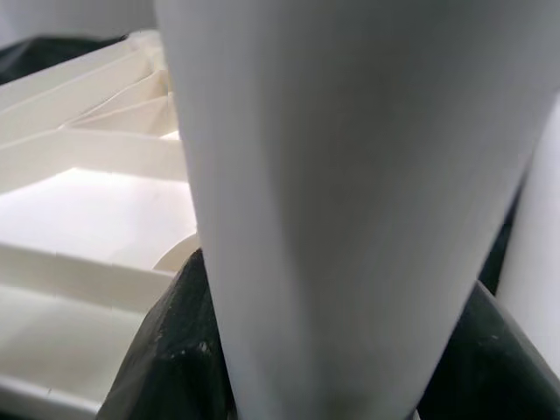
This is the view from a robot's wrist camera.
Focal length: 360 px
Prompt: Let me know the depth of the spot at pixel (371, 74).
Response: 4.3cm

Prompt: How far is the spot at pixel (247, 381) from me, looking through this camera?
Response: 6.1cm

Prompt: I'd like the distance from the camera to the spot at pixel (442, 45).
Response: 4.1cm

